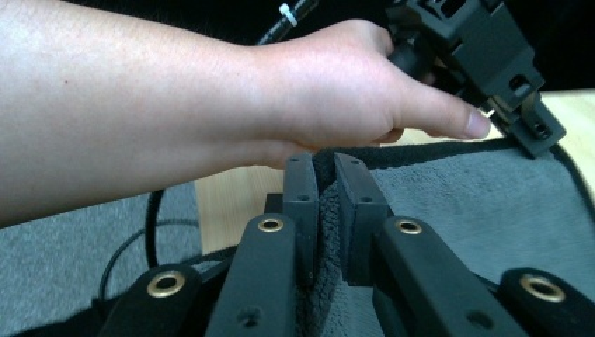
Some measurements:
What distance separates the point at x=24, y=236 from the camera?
85.0 cm
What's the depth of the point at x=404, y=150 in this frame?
17.2 cm
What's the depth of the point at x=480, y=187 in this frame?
17.8 cm
